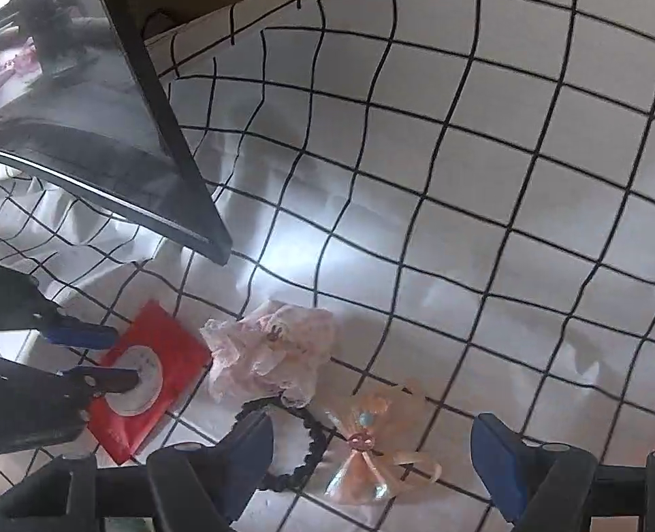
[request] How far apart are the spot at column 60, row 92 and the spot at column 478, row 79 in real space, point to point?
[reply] Roughly 21.0 centimeters.
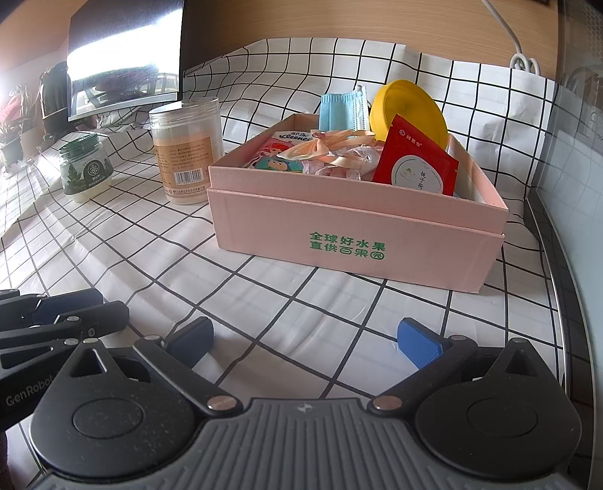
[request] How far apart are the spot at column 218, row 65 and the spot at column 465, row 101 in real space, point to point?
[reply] Roughly 41.4 centimeters.
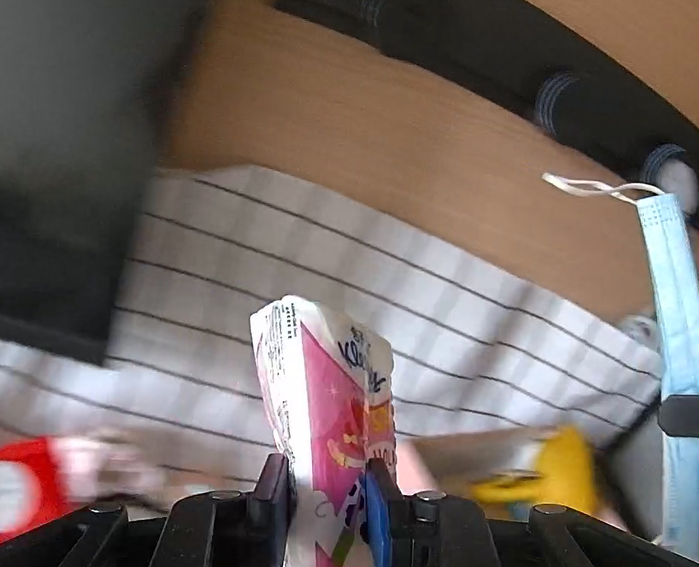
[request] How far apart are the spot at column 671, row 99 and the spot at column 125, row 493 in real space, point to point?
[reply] Roughly 54.9 centimeters.
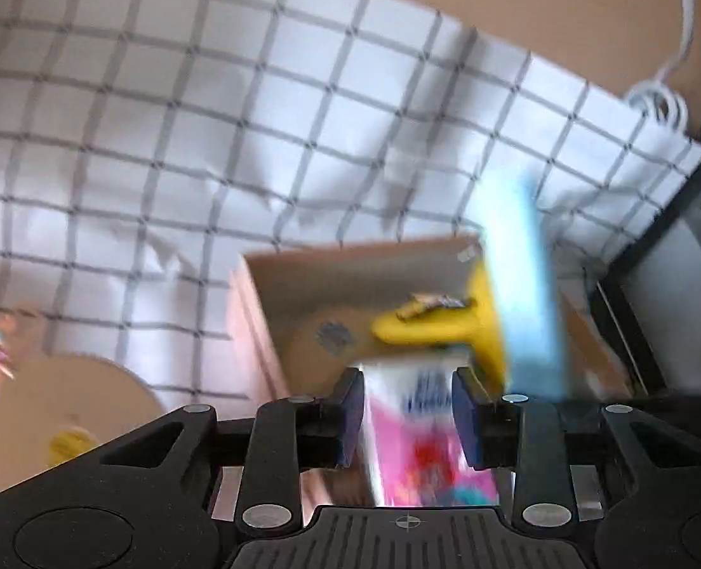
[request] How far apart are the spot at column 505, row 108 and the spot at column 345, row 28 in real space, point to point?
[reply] Roughly 12.6 centimeters.
